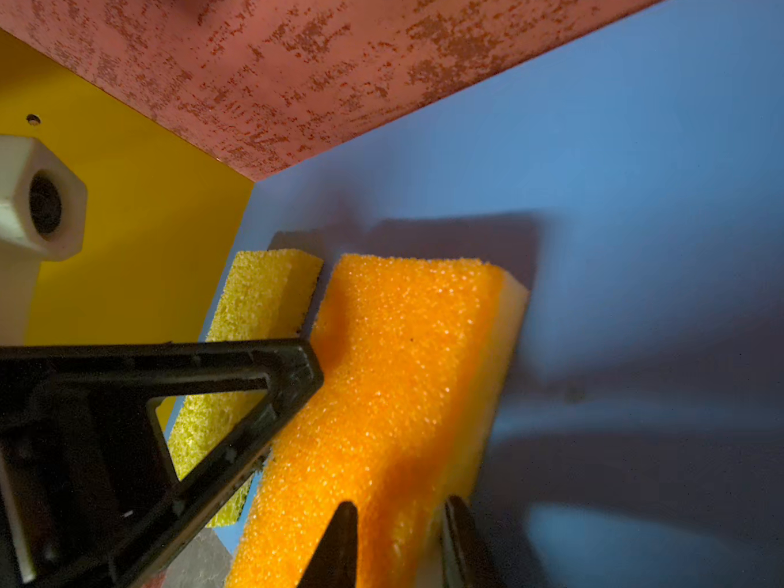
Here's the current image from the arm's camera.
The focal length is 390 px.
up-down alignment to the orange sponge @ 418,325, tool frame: Up by 3 cm
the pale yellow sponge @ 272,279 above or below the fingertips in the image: Above
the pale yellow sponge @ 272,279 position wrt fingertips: Left by 6 cm; up by 1 cm; forward by 12 cm
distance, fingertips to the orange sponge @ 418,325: 5 cm
